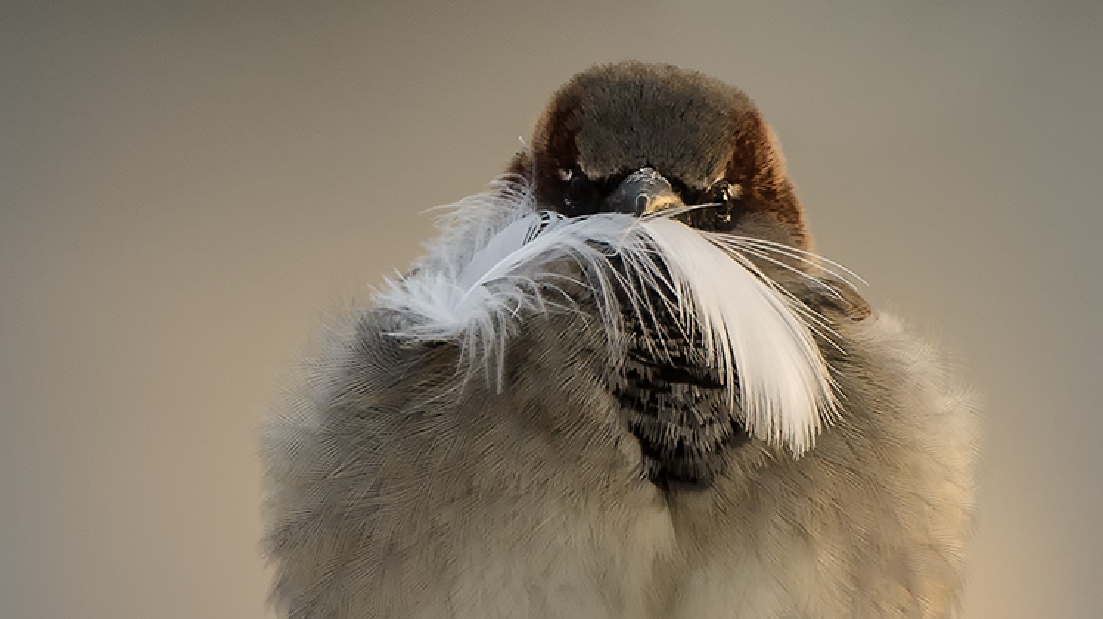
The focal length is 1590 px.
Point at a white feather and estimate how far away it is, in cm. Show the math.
Position in the image: (618, 282)
Edge pixels: (428, 252), (822, 352)
Size in pixels = √((822 - 428)² + (352 - 252)²) = 406 px
Real size ≈ 4.4 cm
Distance = focal length × real size / size in pixels = 1590 × 4.4 / 406 = 17.2 cm
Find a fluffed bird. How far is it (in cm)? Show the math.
Position in the image: (620, 439)
Edge pixels: (279, 568), (912, 333)
Size in pixels = √((912 - 279)² + (568 - 333)²) = 675 px
Real size ≈ 7.4 cm
Distance = focal length × real size / size in pixels = 1590 × 7.4 / 675 = 17.4 cm
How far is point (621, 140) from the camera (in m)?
0.201
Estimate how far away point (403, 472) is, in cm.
17.4
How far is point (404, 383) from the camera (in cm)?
17.8
